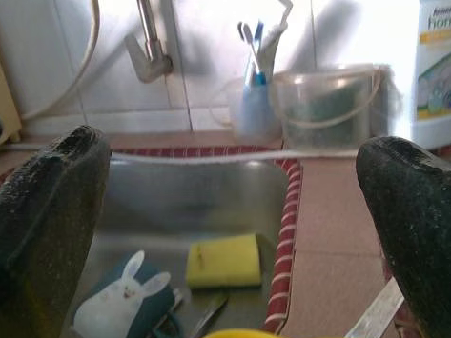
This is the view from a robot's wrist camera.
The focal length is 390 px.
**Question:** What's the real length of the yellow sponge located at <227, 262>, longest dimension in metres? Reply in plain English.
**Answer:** It's about 0.094 m long.

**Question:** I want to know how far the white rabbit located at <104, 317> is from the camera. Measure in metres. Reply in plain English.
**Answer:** Around 0.387 m.

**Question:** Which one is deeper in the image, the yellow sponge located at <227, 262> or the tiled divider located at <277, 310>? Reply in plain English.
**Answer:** The farther one is the yellow sponge.

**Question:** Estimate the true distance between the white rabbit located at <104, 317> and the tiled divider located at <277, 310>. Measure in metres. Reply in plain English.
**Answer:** About 0.215 m, straight-line.

